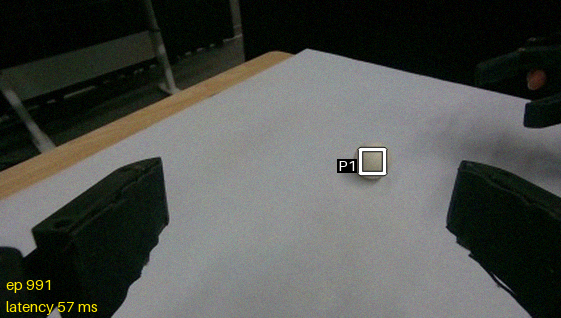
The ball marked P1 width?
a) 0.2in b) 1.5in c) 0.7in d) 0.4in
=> b)
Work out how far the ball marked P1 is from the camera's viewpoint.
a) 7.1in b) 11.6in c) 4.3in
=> b)
